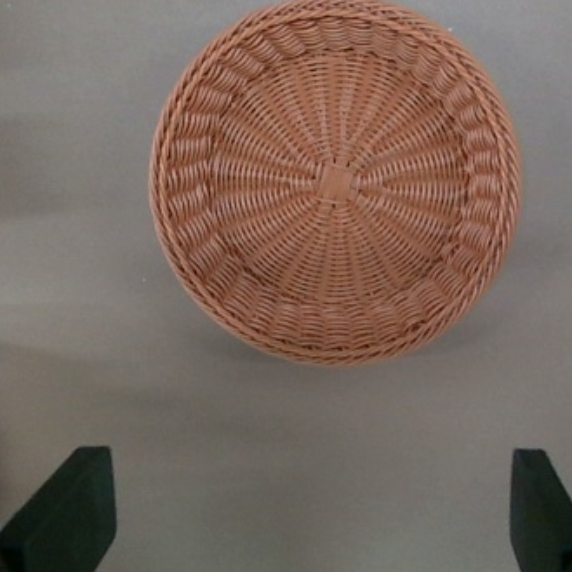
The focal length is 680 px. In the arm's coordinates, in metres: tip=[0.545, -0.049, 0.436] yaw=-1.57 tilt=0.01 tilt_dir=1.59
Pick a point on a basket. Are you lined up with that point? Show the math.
Basket: at (332, 179)
Going straight down, the gripper lands at: (353, 221)
Offset right in the picture ≈ -0.017 m
Offset up in the picture ≈ 0.036 m
Picture right, in the arm's axes = (cos(yaw), sin(yaw)) = (cos(-1.57), sin(-1.57)) = (0.001, -1.000)
Picture up, in the arm's axes = (-sin(yaw), cos(yaw)) = (1.000, 0.001)
Move = offset right * picture right + offset up * picture up = -0.017 * (0.001, -1.000) + 0.036 * (1.000, 0.001) = (0.036, 0.017) m
Goal = tip + move = (0.545, -0.049) + (0.036, 0.017) = (0.581, -0.032) m
Distance to move = sqrt(0.036^2 + 0.017^2) = 0.040 m
Lined up (within 0.02 m)? 0.040 >= 0.02, so no
